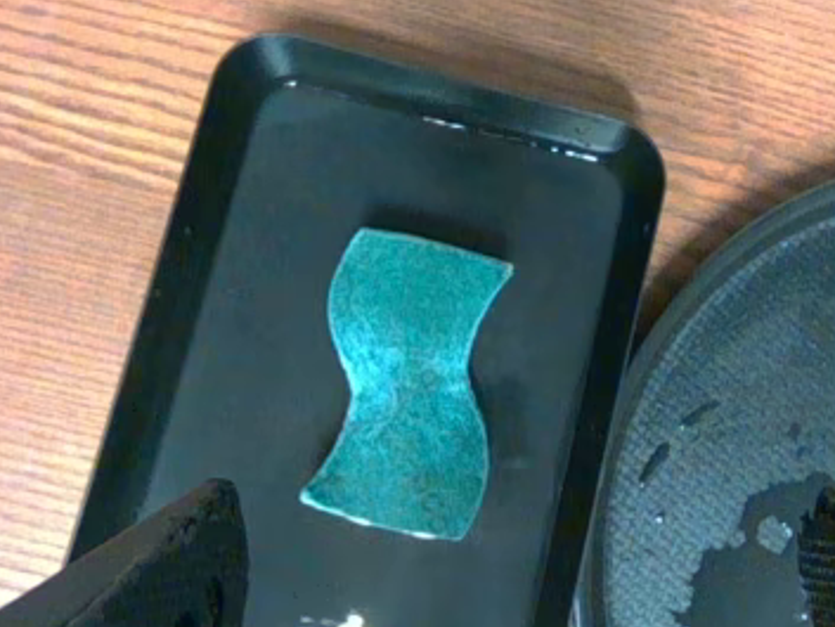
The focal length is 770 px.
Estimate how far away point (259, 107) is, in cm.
34.1
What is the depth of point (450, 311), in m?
0.310
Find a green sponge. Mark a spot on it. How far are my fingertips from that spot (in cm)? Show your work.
Where the fingertips would meet: pixel (517, 523), depth ≈ 9.5 cm
Green sponge: pixel (403, 476), depth ≈ 30.1 cm
Forward = object depth − fingertip depth = 30.1 − 9.5 = 20.6 cm
Right of the fingertips ≈ -4.7 cm
Down from the fingertips ≈ 5.4 cm
Distance = √(forward² + right² + down²) = √(20.6² + (-4.7)² + 5.4²) = 21.8 cm
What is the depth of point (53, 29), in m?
0.342
